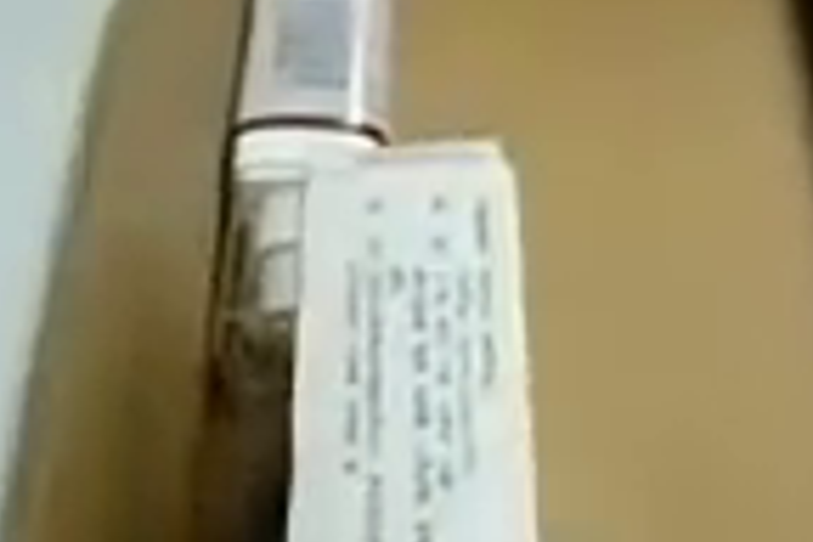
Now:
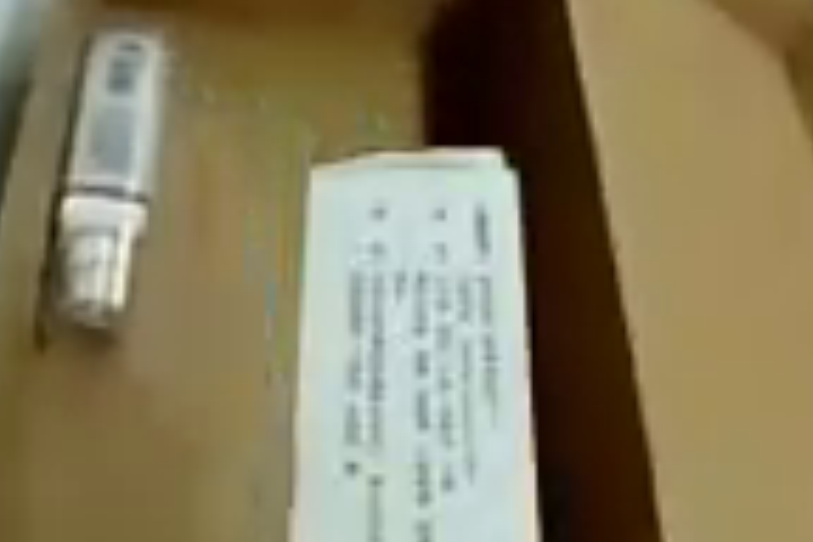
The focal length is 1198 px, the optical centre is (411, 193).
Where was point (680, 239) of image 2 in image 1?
out of view
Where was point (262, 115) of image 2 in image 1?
out of view
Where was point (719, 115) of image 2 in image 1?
out of view
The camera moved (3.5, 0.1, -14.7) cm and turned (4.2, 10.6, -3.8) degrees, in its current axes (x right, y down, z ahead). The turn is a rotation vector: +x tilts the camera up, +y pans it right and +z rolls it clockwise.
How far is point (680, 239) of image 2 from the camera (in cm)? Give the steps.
Same point in image 1: out of view, so can't triangulate
Depth by eye ≈ 33.6 cm
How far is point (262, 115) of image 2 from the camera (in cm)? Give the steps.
Same point in image 1: out of view, so can't triangulate
Depth by eye ≈ 42.4 cm
